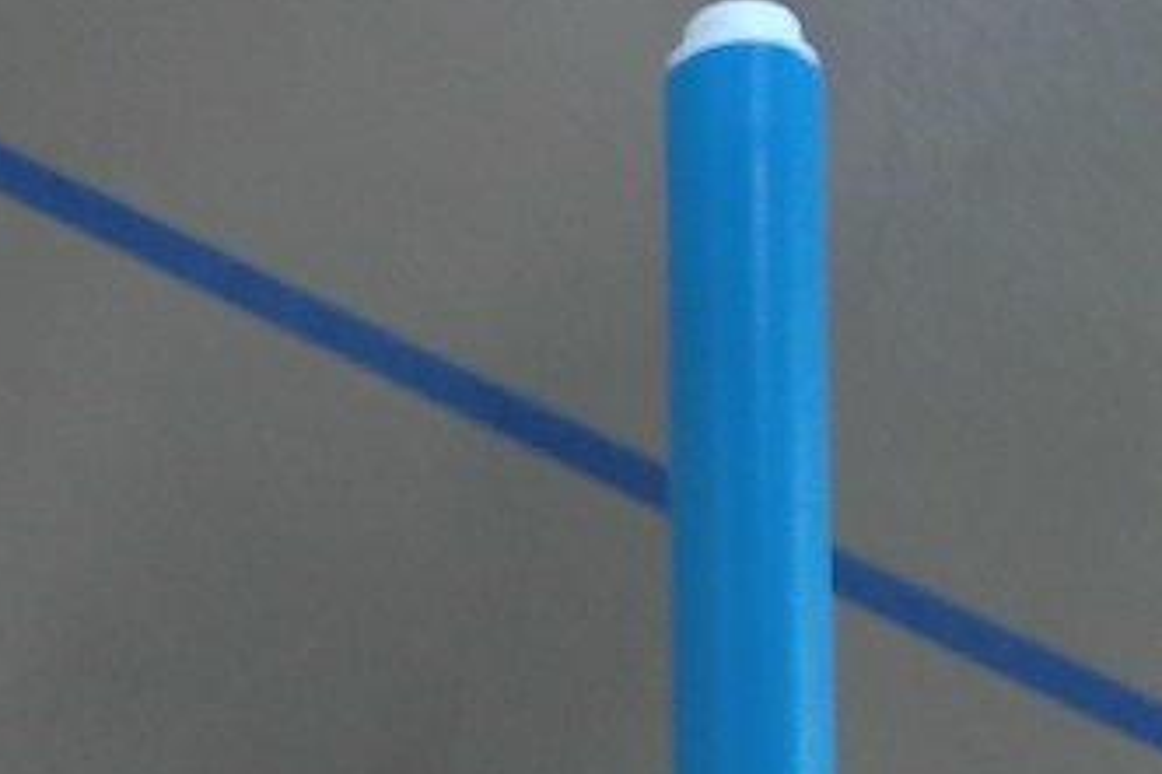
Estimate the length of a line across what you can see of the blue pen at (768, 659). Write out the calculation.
Physical size ~ 1.4 cm
Edges: (676, 661), (830, 659)
Size in the image = sqrt((830 - 676)**2 + (661 - 659)**2) = 154 px
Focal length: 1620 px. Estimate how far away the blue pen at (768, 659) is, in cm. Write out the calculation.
Distance = focal length * physical size / size in the image = 1620 * 1.4 / 154 = 14.7 cm
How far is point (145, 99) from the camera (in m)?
0.362
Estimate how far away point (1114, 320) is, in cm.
36.3
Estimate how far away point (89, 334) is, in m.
0.357
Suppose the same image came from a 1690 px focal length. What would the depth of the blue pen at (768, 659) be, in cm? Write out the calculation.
Distance = focal length * physical size / size in the image = 1690 * 1.4 / 154 = 15.4 cm
